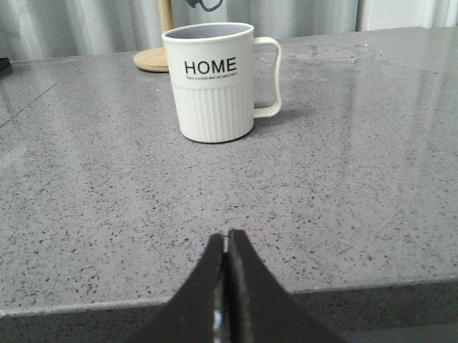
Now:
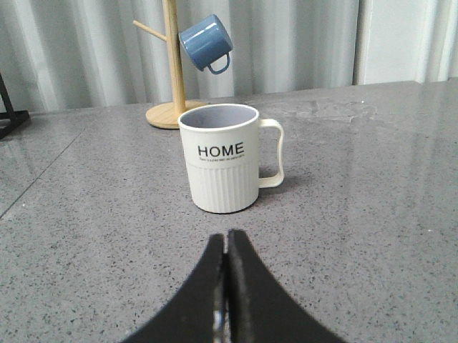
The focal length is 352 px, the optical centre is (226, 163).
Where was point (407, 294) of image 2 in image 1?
[419, 209]
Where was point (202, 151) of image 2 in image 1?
[190, 68]
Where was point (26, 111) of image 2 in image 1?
[6, 59]
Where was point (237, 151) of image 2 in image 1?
[229, 68]
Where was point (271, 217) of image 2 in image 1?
[267, 145]
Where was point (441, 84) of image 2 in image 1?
[449, 29]
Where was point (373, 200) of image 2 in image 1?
[379, 128]
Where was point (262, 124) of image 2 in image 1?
[257, 41]
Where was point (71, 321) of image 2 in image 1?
[41, 242]
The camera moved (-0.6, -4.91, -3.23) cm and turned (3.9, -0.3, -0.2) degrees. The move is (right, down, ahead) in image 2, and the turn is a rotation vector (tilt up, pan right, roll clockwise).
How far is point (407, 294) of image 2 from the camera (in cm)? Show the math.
Same point in image 1: (419, 209)
Lens distortion: small
Without the rotation = (419, 209) rotated by (-3.9, 0.3, 0.2) degrees = (423, 234)
Shift in y = 234 - 294 = -60 px
Pixels from centre = 234 - 163 = 71 px
Depth = (focal length * move down - pixels from centre * move ahead) / shift = (352 * (-4.91) - 71 * (-3.23)) / (-60) = (-1728.32 - (-229.33)) / (-60) = -1498.99 / (-60) = 25.0 cm
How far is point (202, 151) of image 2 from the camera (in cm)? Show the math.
Same point in image 1: (190, 68)
Lens distortion: small
Without the rotation = (190, 68) rotated by (-3.9, 0.3, 0.2) degrees = (193, 93)
Shift in y = 93 - 151 = -58 px
Pixels from centre = 93 - 163 = -70 px
Depth = (focal length * move down - pixels from centre * move ahead) / shift = (352 * (-4.91) - (-70) * (-3.23)) / (-58) = (-1728.32 - 226.1) / (-58) = -1954.42 / (-58) = 33.7 cm
